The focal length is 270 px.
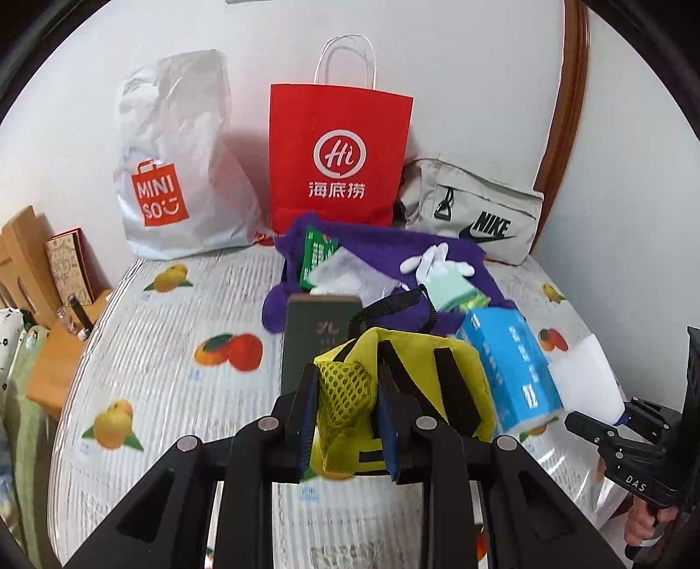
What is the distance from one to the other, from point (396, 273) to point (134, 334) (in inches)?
15.89

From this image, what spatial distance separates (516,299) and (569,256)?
0.35 m

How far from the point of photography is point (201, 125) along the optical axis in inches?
9.96

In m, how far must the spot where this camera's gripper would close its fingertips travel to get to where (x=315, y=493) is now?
0.14

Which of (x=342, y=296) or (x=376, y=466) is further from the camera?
(x=342, y=296)

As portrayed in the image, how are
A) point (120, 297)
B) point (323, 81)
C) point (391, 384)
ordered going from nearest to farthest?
point (391, 384) → point (120, 297) → point (323, 81)

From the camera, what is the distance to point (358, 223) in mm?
482

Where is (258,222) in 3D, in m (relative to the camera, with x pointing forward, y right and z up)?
(0.448, -0.156, 0.146)

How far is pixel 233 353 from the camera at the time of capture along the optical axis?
0.938 ft

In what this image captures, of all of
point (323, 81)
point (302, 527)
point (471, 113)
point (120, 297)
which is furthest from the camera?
point (471, 113)

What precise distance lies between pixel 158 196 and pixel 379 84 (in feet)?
1.47

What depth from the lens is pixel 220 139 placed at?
0.29 m

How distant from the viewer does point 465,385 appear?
12.9cm

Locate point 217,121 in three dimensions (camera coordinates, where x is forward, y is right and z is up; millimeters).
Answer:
(263, -169, 241)

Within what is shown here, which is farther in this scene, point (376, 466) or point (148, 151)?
point (148, 151)

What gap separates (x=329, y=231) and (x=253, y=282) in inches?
6.21

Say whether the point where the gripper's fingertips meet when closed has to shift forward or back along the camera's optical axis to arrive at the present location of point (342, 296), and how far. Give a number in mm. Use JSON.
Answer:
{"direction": "forward", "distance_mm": 153}

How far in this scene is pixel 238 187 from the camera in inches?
14.48

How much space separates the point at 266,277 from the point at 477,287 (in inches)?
13.53

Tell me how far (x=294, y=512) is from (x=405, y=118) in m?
0.53

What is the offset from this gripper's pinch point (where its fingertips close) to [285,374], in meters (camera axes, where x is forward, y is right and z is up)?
(0.082, -0.049, -0.023)

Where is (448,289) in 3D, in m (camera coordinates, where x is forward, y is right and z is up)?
(0.371, 0.149, 0.021)

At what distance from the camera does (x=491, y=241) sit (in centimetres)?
47.9

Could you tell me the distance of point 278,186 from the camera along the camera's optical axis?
0.41 metres

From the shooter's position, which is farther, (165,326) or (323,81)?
(323,81)

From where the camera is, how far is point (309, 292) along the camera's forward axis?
34.9cm

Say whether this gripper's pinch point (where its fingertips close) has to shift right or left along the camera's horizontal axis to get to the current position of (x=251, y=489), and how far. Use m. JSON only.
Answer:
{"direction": "left", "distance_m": 0.022}
